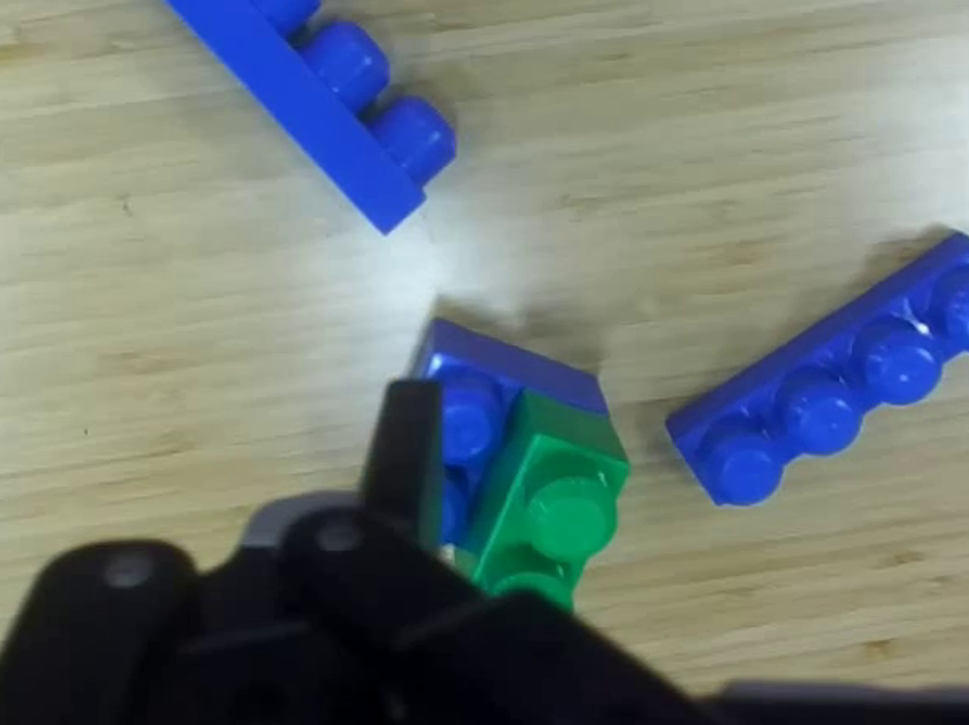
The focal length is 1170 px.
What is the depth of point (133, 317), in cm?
40.6
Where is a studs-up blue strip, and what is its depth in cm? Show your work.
Pixel: (848, 365)
Edges: (817, 323), (874, 411)
Size in the image = √((874 - 817)² + (411 - 323)²) = 105 px
Real size ≈ 3.6 cm
Depth = focal length · real size / size in the image = 1170 · 3.6 / 105 = 40.1 cm
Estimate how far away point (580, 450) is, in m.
0.345
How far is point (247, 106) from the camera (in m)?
0.391
